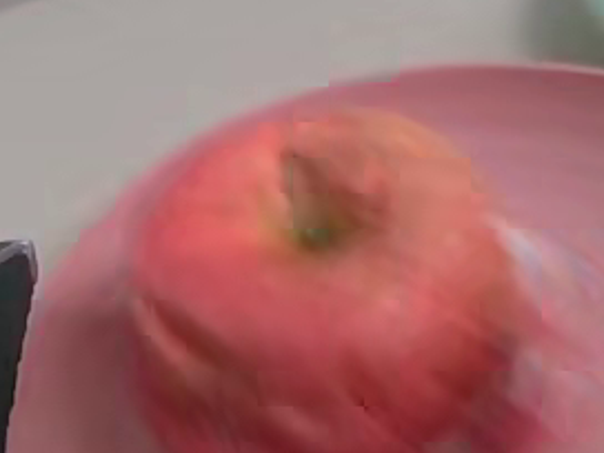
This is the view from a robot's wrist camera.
> How far apart, point to point, are the spot at (83, 9) and the spot at (18, 41), in cm?
3.0 centimeters
> From the spot at (296, 260), how far is the spot at (200, 445), in cm?
3.7 centimeters
> Is it the case that the spot at (18, 41) is closer to the camera than the spot at (296, 260)?
no
> Would the spot at (536, 47) be more than 19 centimeters from the camera in this shot?
yes
